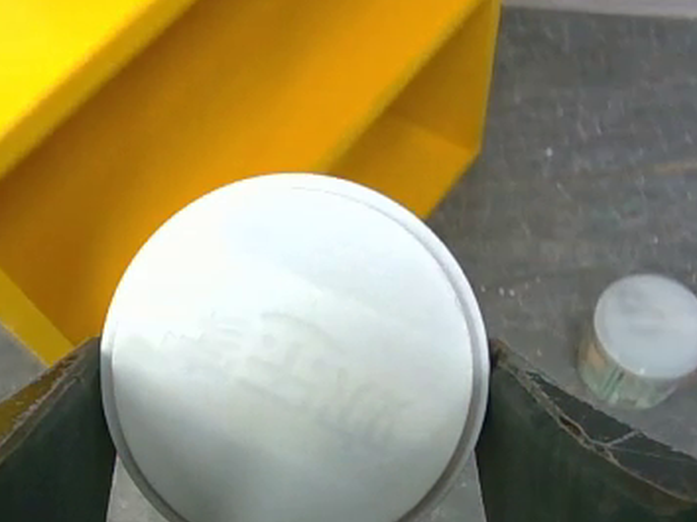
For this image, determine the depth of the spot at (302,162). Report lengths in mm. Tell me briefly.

399 millimetres, roughly.

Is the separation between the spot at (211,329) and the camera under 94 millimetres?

no

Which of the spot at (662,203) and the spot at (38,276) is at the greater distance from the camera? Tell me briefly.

The spot at (662,203), by depth.

